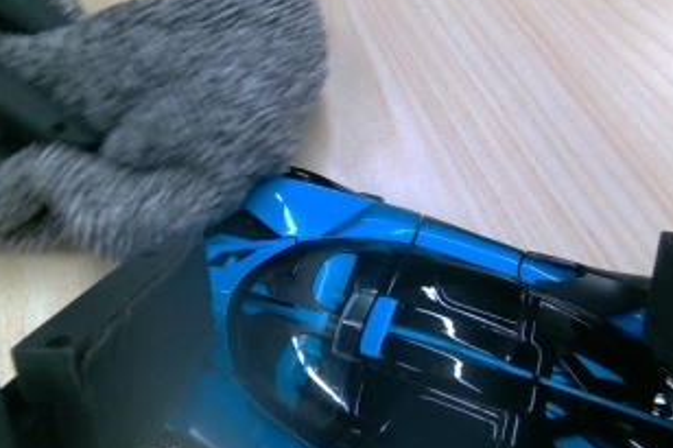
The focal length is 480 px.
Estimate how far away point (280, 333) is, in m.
0.095
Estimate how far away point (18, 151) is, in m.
0.112
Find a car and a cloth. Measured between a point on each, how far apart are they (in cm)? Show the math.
Car: at (433, 361), depth ~ 8.3 cm
Cloth: at (184, 71), depth ~ 11.7 cm
Difference across the image ~ 8.5 cm
Depth difference = 11.7 - 8.3 = 3.4 cm
Straight-line distance = sqrt(difference across the image**2 + depth difference**2) = sqrt(8.5**2 + 3.4**2) = 9.2 cm
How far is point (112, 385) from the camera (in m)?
0.058
